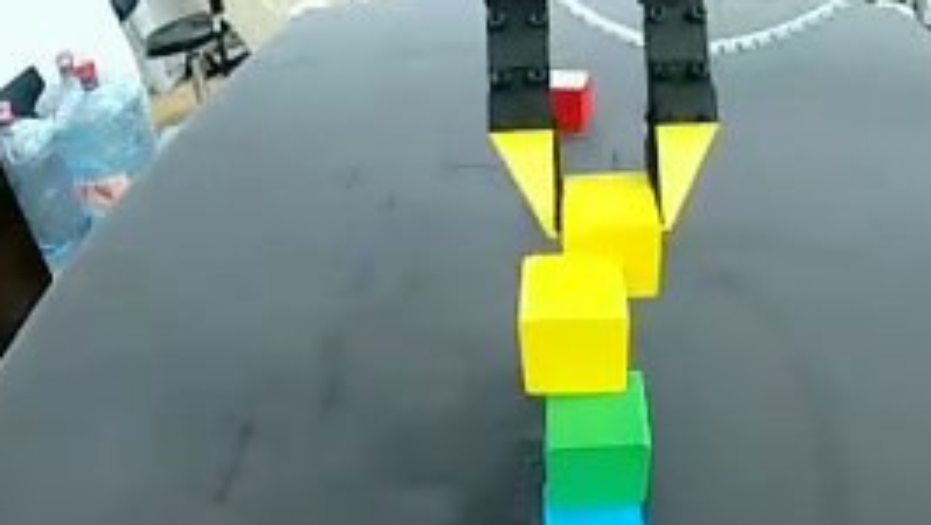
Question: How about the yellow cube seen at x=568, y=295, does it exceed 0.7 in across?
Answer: Yes

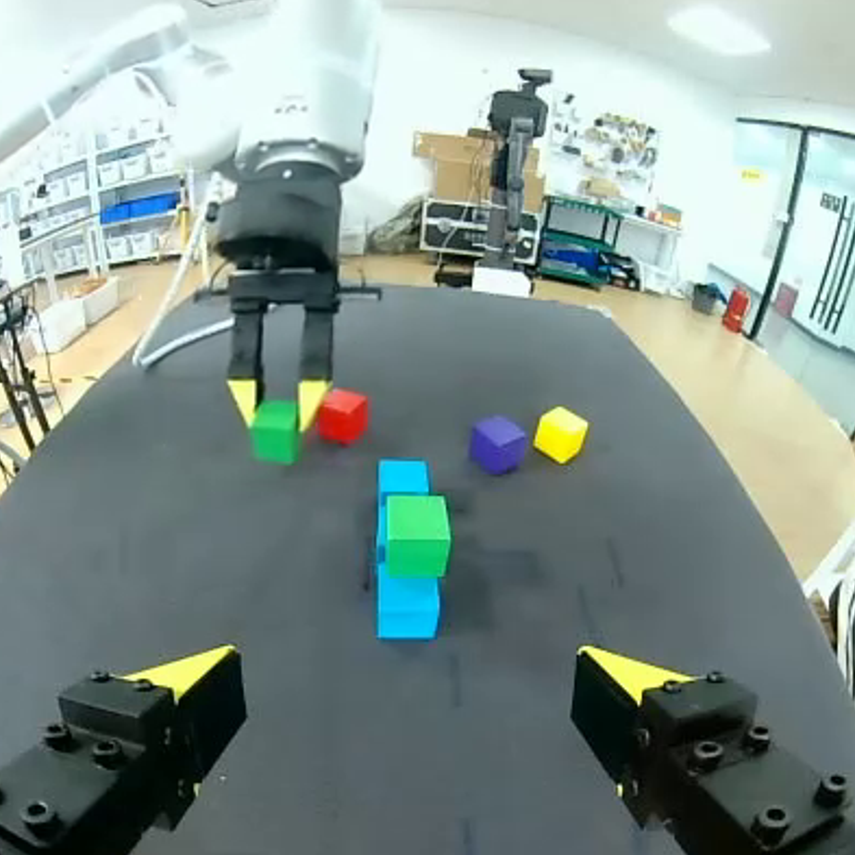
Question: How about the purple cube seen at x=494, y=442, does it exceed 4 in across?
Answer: No

